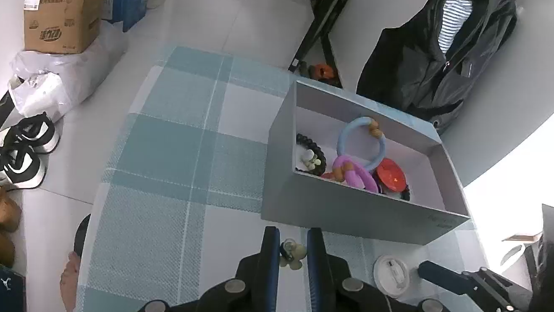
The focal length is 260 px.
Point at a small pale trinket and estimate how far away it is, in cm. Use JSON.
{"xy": [292, 253], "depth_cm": 11.8}
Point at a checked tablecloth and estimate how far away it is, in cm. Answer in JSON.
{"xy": [191, 155], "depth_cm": 19.4}
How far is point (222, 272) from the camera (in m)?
0.155
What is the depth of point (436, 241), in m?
0.250
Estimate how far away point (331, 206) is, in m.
0.172
